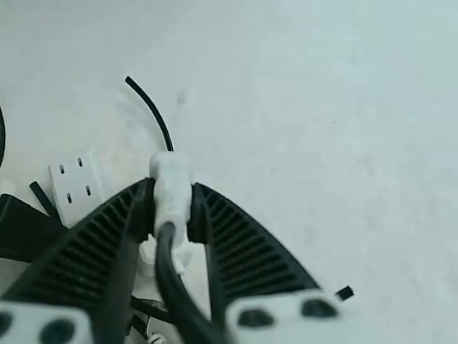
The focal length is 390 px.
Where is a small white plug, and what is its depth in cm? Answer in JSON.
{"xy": [168, 180], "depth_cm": 12.5}
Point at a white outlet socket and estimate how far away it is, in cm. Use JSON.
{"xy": [77, 180], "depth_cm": 24.3}
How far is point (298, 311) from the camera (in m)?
0.07
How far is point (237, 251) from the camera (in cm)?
9.6
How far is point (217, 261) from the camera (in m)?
0.09
